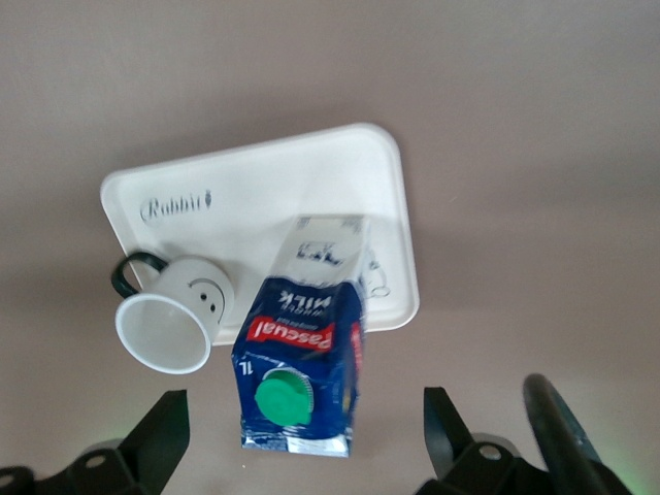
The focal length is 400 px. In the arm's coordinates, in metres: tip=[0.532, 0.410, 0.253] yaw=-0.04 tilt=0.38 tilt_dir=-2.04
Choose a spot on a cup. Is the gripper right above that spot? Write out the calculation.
Cup: pixel (168, 324)
Spot straight below the gripper: (360, 197)
Gap right in the picture ≈ -0.196 m
Gap up in the picture ≈ -0.131 m
Picture right, in the arm's axes = (cos(yaw), sin(yaw)) = (cos(-0.04), sin(-0.04)) = (0.999, -0.040)
Picture up, in the arm's axes = (-sin(yaw), cos(yaw)) = (0.040, 0.999)
Move = gap right × picture right + gap up × picture up = -0.196 × (0.999, -0.040) + (-0.131) × (0.040, 0.999) = (-0.201, -0.123) m
New position = tip + move = (0.532, 0.410) + (-0.201, -0.123) = (0.331, 0.287) m
Length of the move = √((-0.201)² + (-0.123)²) = 0.236 m
Lined up (within 0.02 m)? 0.236 ≥ 0.02, so no
